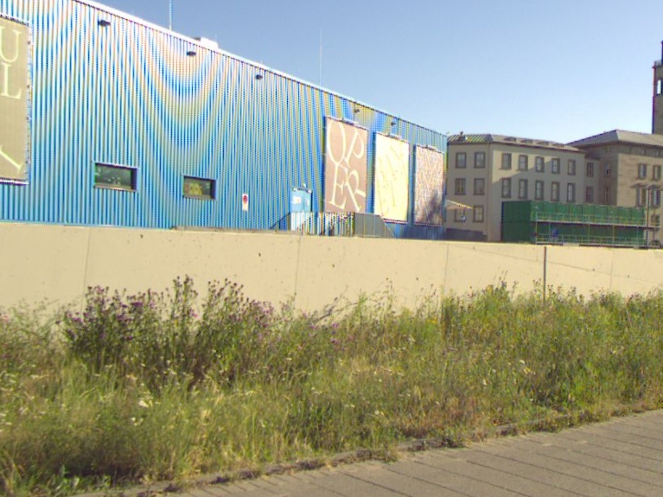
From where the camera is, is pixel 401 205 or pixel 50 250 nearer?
pixel 50 250

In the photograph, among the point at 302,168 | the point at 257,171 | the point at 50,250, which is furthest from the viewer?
the point at 302,168

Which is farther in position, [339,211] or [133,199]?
[339,211]

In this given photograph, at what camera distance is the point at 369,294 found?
11.2m

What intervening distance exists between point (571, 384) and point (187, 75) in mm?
25198

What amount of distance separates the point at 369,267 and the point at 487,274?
237 cm

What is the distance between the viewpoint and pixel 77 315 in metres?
6.84

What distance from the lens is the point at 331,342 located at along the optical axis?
26.3ft

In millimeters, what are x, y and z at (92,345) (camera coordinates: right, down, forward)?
(-1934, 756, 6948)

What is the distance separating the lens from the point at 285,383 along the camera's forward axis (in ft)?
21.5

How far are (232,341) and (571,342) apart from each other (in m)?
3.57

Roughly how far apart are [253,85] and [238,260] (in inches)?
1001

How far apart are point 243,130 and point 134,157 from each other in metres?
6.46

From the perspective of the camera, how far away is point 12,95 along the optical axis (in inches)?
941

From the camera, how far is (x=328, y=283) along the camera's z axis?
10.7 m

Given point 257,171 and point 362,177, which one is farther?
point 362,177

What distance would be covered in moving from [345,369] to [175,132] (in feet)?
77.6

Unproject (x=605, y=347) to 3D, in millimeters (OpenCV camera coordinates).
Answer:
(3088, 1078, 9622)

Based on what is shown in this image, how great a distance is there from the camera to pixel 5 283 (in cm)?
811

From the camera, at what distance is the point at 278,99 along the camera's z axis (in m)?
36.0

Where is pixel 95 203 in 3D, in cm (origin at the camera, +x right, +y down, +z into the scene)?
(-735, -134, 2679)

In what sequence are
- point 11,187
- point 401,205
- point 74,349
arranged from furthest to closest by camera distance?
1. point 401,205
2. point 11,187
3. point 74,349

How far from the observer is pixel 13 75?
939 inches
